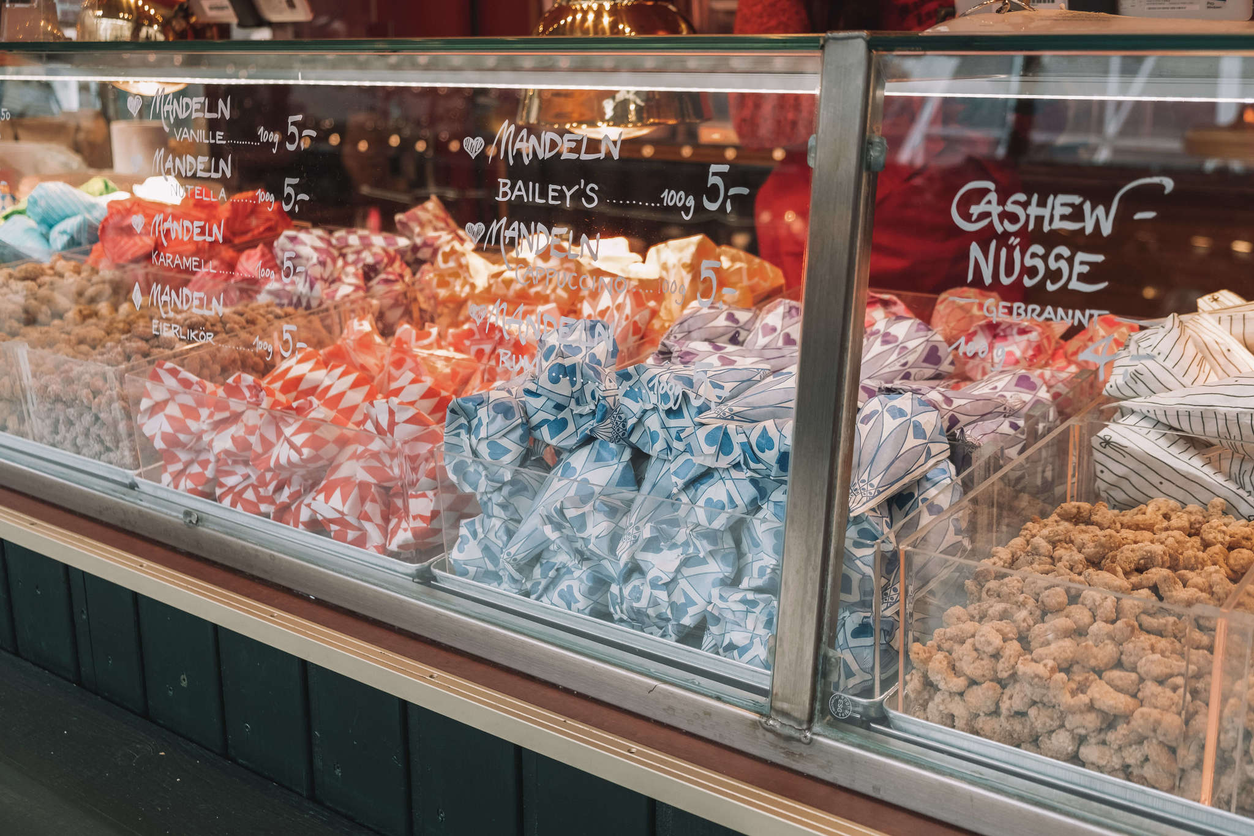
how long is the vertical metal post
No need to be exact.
0.6 m

